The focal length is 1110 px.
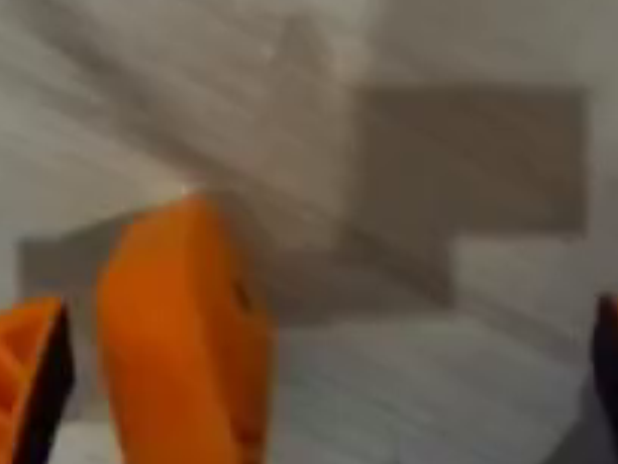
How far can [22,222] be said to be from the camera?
25.9cm

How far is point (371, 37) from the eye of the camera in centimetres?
24.8

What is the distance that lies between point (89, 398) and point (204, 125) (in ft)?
0.242

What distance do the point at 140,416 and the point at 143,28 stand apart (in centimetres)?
9.5

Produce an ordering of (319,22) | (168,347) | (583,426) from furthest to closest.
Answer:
(583,426) > (319,22) > (168,347)

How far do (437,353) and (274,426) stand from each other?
44 mm

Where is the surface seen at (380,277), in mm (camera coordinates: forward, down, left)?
(262, 11, -17)

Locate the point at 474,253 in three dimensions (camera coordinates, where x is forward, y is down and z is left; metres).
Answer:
(0.261, 0.005, -0.039)

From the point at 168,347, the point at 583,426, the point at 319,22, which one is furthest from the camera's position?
the point at 583,426

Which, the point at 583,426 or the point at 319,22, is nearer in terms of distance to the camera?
the point at 319,22

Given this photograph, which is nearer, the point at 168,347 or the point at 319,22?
the point at 168,347

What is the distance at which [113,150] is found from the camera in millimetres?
254

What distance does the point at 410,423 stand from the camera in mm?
272

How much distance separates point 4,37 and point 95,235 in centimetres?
4.8

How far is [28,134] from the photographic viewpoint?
0.831 feet

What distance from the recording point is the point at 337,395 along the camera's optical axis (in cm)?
27.0

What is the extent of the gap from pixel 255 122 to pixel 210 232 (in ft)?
0.095

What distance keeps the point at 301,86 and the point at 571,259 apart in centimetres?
7.5

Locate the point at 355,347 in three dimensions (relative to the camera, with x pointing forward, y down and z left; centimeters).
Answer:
(26.7, 2.8, -1.1)

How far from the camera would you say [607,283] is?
0.263 meters

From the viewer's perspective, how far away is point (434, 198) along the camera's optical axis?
257mm

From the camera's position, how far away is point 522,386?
10.62 inches
